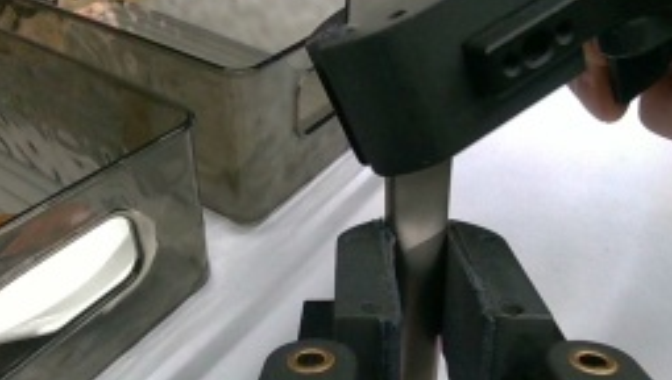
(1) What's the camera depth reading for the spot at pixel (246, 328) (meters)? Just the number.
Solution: 0.222
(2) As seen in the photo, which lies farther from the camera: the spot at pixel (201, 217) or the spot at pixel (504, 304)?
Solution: spot at pixel (201, 217)
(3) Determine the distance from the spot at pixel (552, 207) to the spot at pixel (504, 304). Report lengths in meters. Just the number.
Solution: 0.235
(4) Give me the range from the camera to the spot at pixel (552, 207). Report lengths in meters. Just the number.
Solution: 0.290
